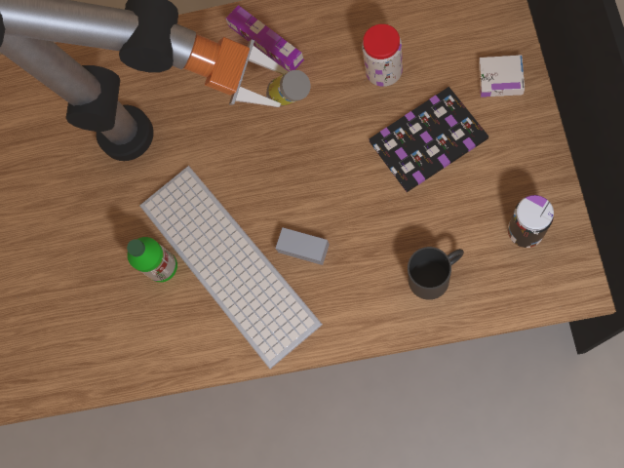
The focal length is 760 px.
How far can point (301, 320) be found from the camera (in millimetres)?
1453

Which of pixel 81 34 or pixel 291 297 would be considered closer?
pixel 81 34

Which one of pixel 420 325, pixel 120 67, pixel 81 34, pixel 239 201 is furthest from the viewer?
pixel 120 67

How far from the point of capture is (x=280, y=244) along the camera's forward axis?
1.48 m

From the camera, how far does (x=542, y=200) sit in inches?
52.91

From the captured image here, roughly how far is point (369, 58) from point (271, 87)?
0.23 meters

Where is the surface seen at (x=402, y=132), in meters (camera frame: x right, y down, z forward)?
(0.181, -0.204, 1.534)

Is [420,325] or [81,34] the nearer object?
[81,34]

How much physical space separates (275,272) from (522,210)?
0.48 metres

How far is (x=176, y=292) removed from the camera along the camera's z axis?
59.77 inches

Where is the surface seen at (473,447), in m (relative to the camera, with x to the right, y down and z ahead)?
(0.423, 0.558, 2.003)

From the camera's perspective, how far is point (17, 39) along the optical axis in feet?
3.96

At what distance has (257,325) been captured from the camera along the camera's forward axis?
1.46 metres

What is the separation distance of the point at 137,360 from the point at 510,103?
0.90m

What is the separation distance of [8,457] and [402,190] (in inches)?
55.74

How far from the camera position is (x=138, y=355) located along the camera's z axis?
1494 mm

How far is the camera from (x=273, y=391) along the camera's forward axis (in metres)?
2.11
